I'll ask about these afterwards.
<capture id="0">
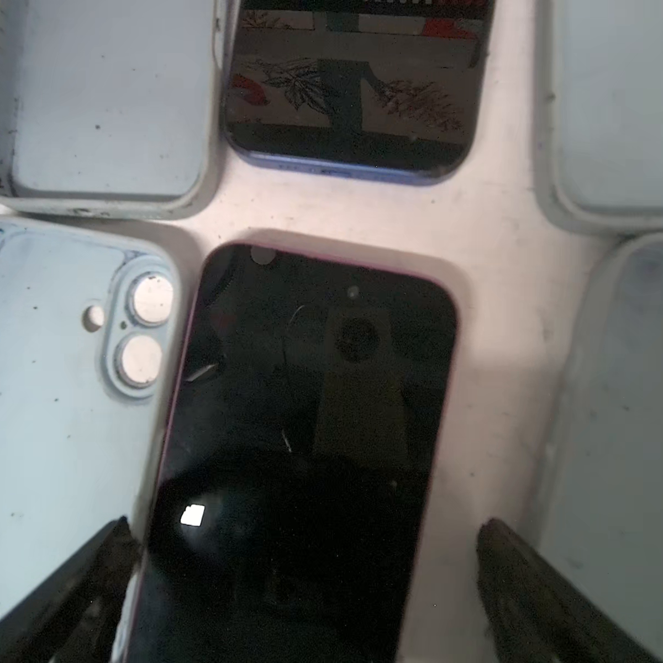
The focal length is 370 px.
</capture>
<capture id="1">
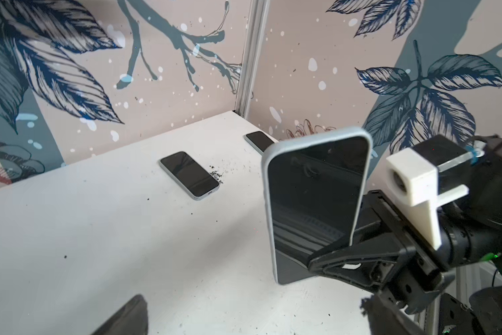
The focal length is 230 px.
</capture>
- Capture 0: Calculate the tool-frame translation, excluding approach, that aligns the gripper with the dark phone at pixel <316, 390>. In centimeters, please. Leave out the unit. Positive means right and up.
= 0.4, 2.8
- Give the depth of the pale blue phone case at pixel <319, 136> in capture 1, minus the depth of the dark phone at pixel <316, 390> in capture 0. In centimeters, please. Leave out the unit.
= 4.0
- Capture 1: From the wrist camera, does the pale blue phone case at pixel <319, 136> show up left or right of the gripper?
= right
